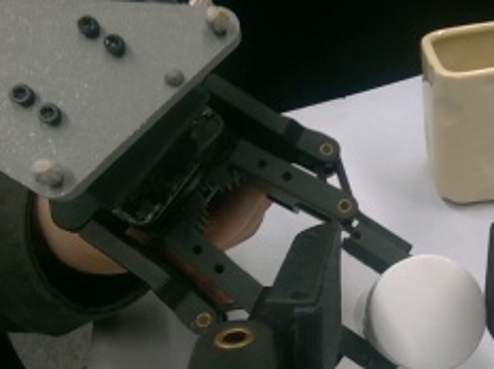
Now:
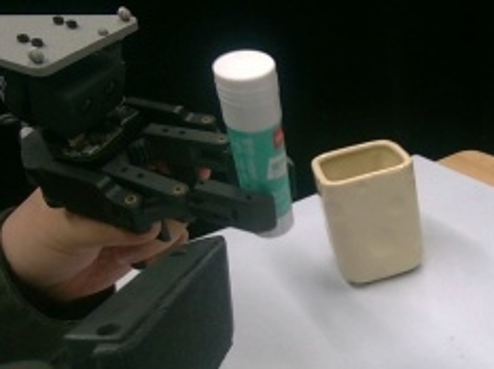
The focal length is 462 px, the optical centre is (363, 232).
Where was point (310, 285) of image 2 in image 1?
[396, 196]
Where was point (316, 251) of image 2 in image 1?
[408, 152]
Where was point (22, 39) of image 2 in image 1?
moved
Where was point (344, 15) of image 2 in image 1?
out of view
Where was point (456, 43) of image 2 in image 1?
out of view
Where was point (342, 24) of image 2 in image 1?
out of view
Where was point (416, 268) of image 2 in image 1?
out of view
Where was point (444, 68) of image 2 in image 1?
out of view
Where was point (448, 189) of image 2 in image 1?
out of view
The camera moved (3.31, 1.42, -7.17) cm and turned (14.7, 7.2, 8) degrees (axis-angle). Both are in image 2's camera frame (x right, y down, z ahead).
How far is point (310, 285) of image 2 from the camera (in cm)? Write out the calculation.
Match in image 1: (396, 196)
Lens distortion: small
With the camera's turn undone = (396, 196) rotated by (-14.7, -7.2, -8) degrees = (341, 315)
Shift in x = 341 - 310 = 31 px
Pixels from centre = 341 - 363 = -22 px
Depth = (focal length · move right - pixels from centre · move ahead) / shift = (462 · 3.31 - (-22) · (-7.17)) / 31 = (1529.22 - 157.74) / 31 = 1371.48 / 31 = 44.2 cm
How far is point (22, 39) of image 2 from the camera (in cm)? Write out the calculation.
Match in image 1: it moved, so can't triangulate
Estimated depth ≈ 20.2 cm
